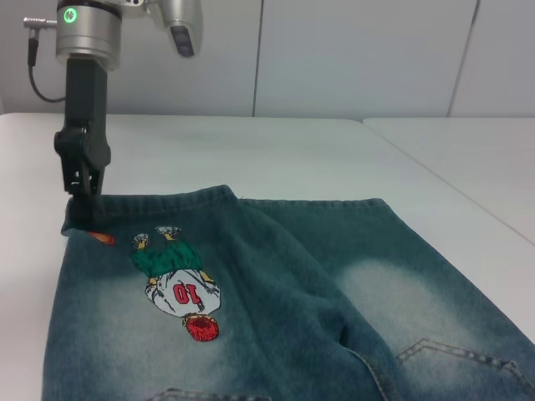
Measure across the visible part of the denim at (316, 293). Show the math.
Actual span ≈ 35.3 cm
Endpoints: (56, 293), (481, 293)
Span in the image = 481 − 56 = 425 px
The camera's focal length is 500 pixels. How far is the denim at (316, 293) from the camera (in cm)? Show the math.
Depth = focal length × actual span ÷ span in the image = 500 × 35.3 ÷ 425 = 41.5 cm
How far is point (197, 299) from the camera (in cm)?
41.2
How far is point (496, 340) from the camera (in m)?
0.40
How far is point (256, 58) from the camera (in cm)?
83.6
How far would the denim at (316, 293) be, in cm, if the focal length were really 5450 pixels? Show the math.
Depth = focal length × actual span ÷ span in the image = 5450 × 35.3 ÷ 425 = 452.7 cm
